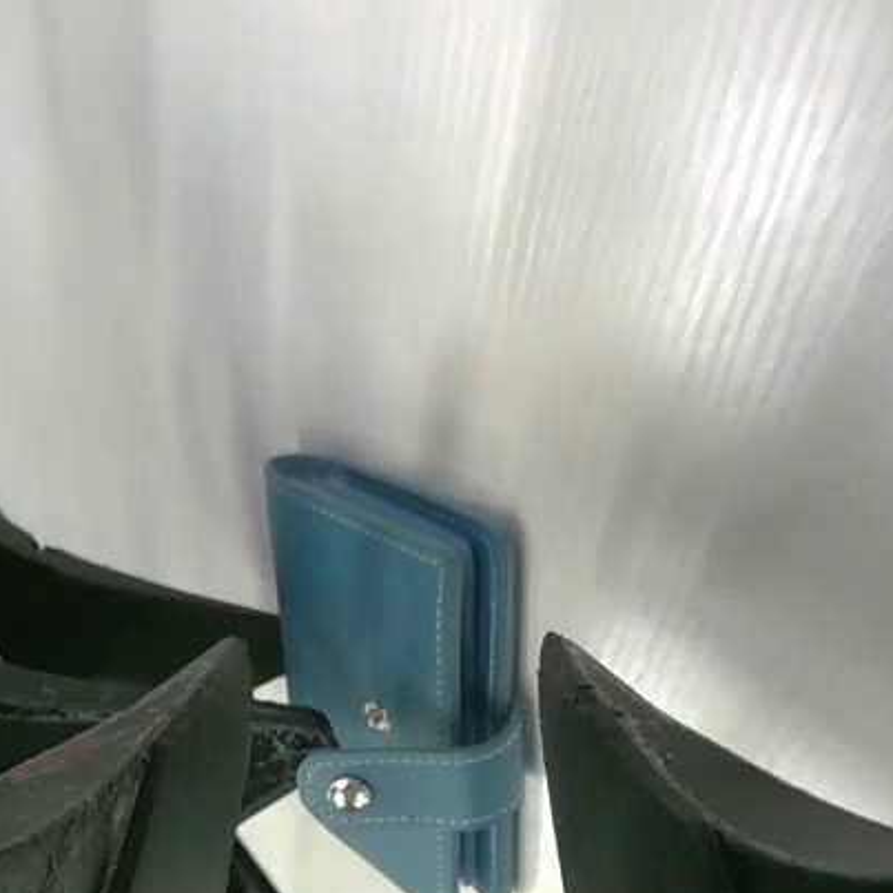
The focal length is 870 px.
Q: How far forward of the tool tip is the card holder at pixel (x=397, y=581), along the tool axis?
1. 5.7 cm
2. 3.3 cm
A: 2
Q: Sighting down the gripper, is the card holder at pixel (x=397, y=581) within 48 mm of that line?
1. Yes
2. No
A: 1
